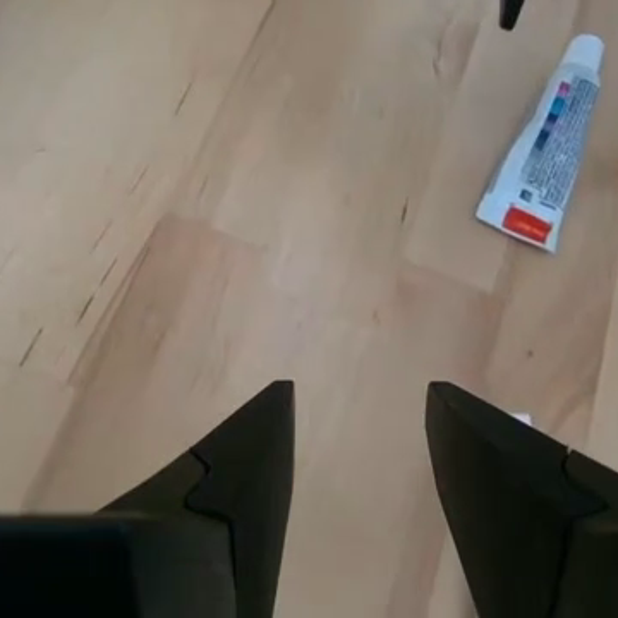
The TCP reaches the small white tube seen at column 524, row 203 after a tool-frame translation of 78 millimetres to the right, 20 millimetres up and 139 millimetres forward.
